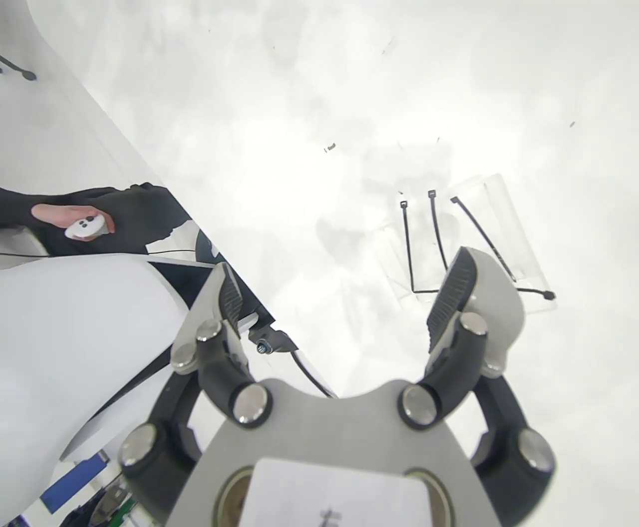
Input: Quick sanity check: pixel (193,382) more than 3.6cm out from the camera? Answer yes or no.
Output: yes
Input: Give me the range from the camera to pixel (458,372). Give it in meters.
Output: about 0.066m
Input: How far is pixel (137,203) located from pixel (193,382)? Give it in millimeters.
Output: about 782mm
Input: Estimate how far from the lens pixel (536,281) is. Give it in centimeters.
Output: about 17.2cm
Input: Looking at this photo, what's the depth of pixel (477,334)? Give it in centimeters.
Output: about 7.2cm
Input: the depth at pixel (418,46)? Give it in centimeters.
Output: about 16.0cm
